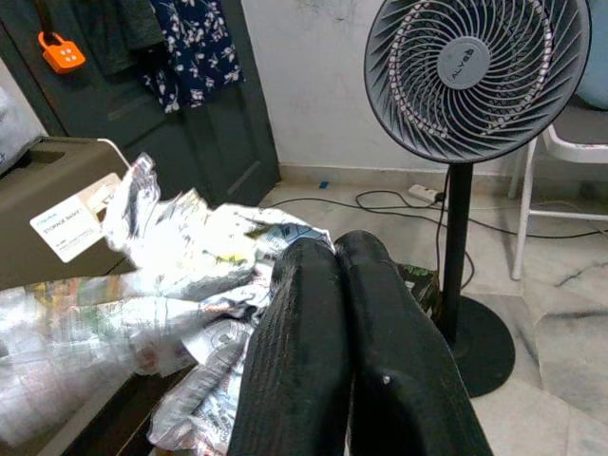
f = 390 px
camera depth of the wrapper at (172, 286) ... 10 cm
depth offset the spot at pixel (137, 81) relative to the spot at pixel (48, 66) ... 19 cm
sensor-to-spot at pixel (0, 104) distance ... 42 cm
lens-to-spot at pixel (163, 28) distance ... 90 cm
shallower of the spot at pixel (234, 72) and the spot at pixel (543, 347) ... The spot at pixel (543, 347)
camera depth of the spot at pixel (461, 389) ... 6 cm
